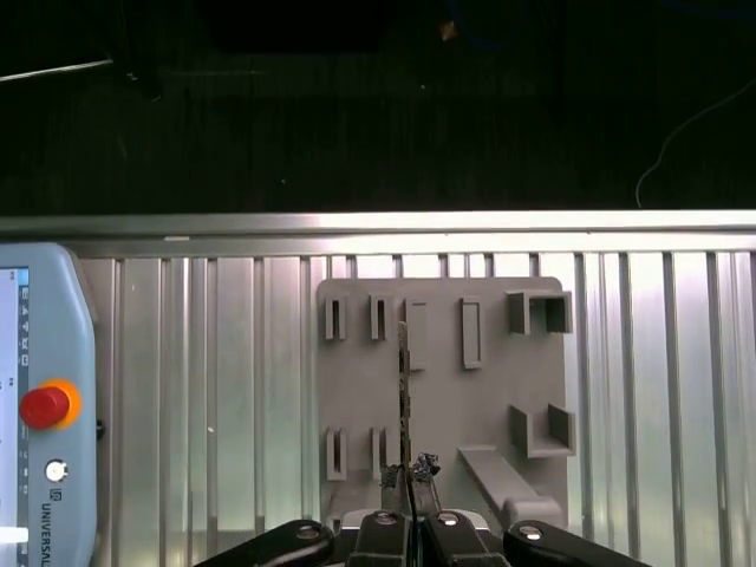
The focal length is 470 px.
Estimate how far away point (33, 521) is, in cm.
34.7
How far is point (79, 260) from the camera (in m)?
0.394
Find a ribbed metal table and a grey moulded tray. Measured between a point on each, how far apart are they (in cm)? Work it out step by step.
Ribbed metal table: pixel (662, 391), depth ≈ 40.2 cm
Grey moulded tray: pixel (496, 356), depth ≈ 39.2 cm
Offset across the image ≈ 15.1 cm
Depth offset = 40.2 - 39.2 = 1.0 cm
Straight-line distance = √(offset across the image² + depth offset²) = √(15.1² + 1.0²) = 15.1 cm
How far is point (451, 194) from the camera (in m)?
1.209
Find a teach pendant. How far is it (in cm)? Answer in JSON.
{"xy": [41, 403], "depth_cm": 33.2}
